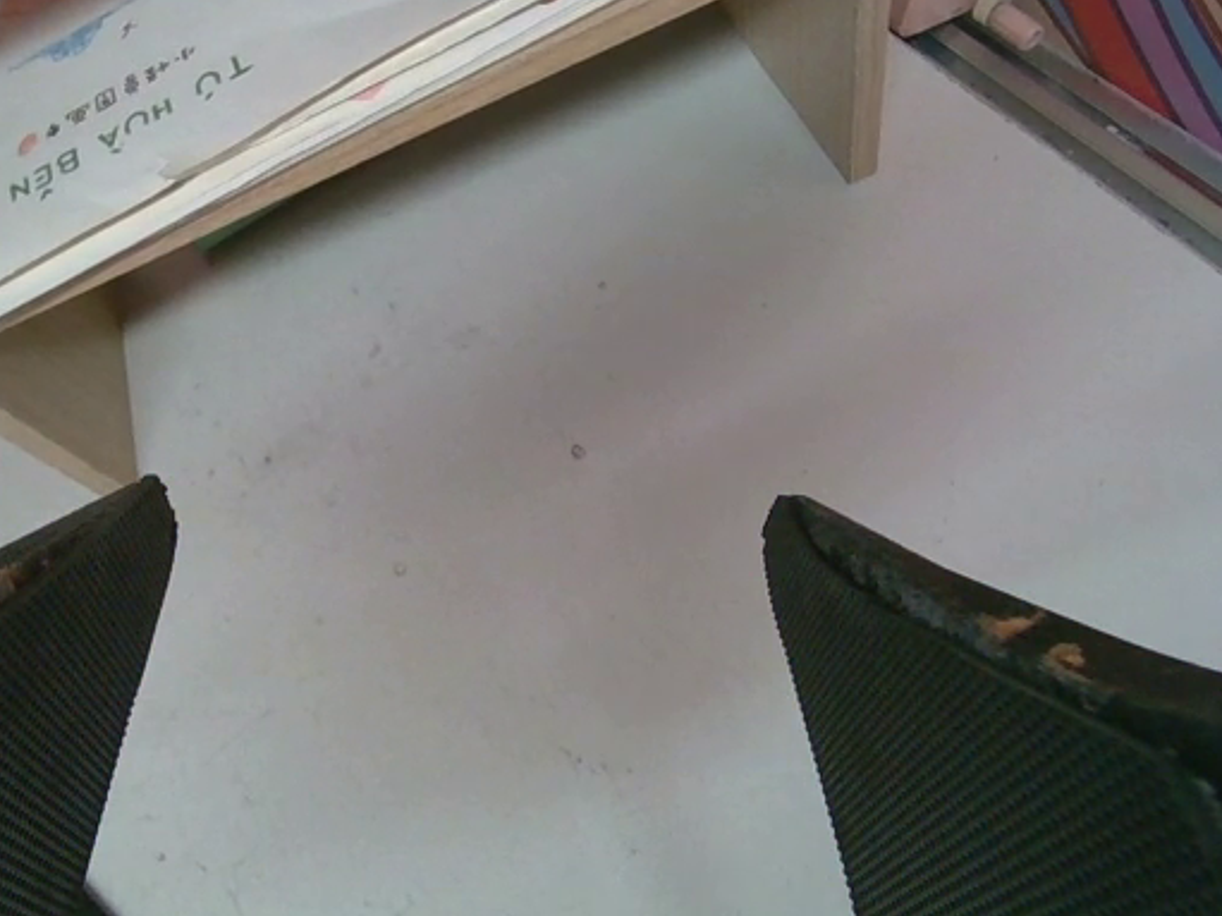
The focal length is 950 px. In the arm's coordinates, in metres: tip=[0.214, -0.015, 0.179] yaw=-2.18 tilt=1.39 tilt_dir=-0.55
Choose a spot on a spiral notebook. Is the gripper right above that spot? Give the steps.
Spiral notebook: at (367, 20)
Spot straight below the gripper: (638, 716)
Offset right in the image ≈ -0.044 m
Offset up in the image ≈ 0.170 m
Image right, in the arm's axes = (cos(yaw), sin(yaw)) = (cos(-2.18), sin(-2.18)) = (-0.572, -0.820)
Image up, in the arm's axes = (-sin(yaw), cos(yaw)) = (0.820, -0.572)
Move = offset right × image right + offset up × image up = -0.044 × (-0.572, -0.820) + 0.170 × (0.820, -0.572) = (0.165, -0.061) m
Goal = tip + move = (0.214, -0.015) + (0.165, -0.061) = (0.379, -0.076) m
Distance to move = √(0.165² + (-0.061)²) = 0.176 m
Lined up (within 0.02 m)? 0.176 ≥ 0.02, so no
